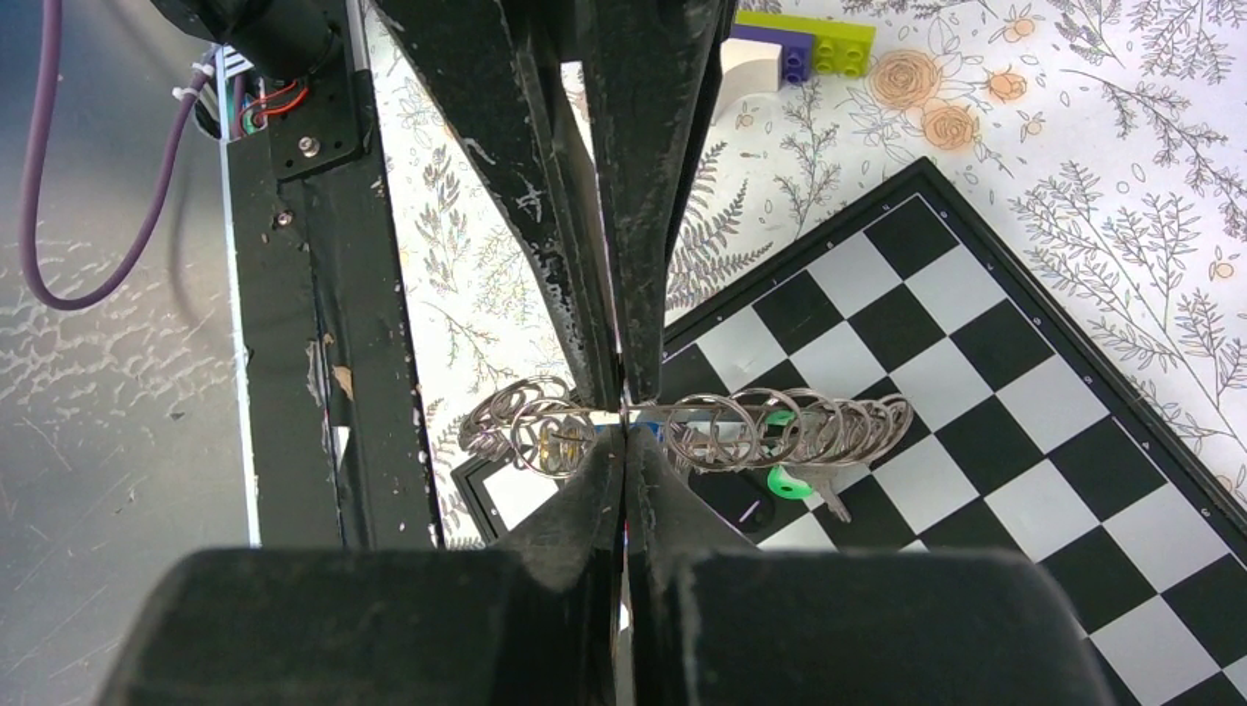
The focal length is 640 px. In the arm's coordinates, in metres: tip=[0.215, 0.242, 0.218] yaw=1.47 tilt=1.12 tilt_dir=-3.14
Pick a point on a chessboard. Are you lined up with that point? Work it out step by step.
Chessboard: at (1041, 469)
Where the gripper would land if it went straight down: (713, 478)
Error right in the image: about 0.158 m
Error up in the image: about 0.001 m
Image right, in the arm's axes = (cos(yaw), sin(yaw)) = (cos(1.47), sin(1.47)) = (0.101, 0.995)
Image up, in the arm's axes = (-sin(yaw), cos(yaw)) = (-0.995, 0.101)
Move = error right * image right + error up * image up = 0.158 * (0.101, 0.995) + 0.001 * (-0.995, 0.101) = (0.015, 0.157) m
New position = tip + move = (0.215, 0.242) + (0.015, 0.157) = (0.230, 0.399) m
Length of the move = sqrt(0.015^2 + 0.157^2) = 0.158 m
Lined up (within 0.02 m)? 0.158 >= 0.02, so no
